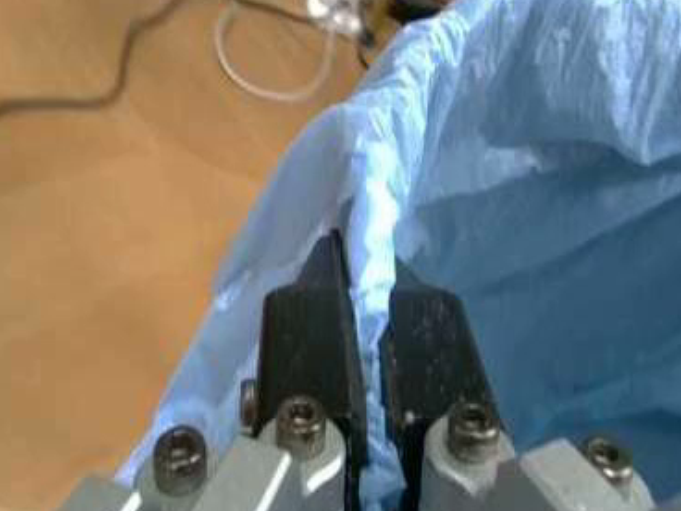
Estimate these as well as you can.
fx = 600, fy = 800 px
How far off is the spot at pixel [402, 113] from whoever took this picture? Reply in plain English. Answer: The range from the camera to the spot at pixel [402, 113] is 0.126 m.
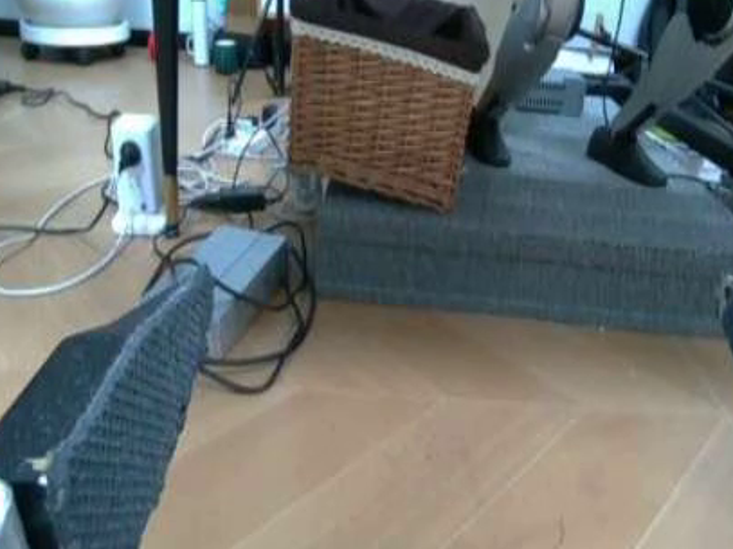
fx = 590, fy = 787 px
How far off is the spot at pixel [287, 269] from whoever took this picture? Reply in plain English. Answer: The range from the camera to the spot at pixel [287, 269] is 1.031 m.
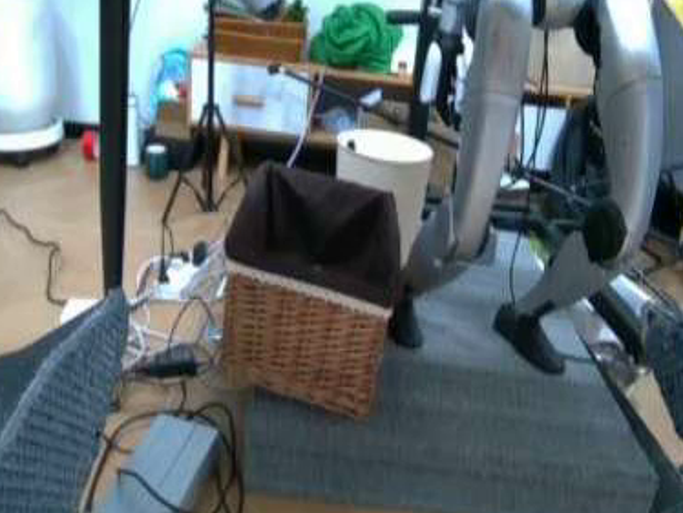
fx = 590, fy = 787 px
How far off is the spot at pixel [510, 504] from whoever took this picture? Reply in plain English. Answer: The range from the camera to the spot at pixel [510, 504] is 1.094 m.
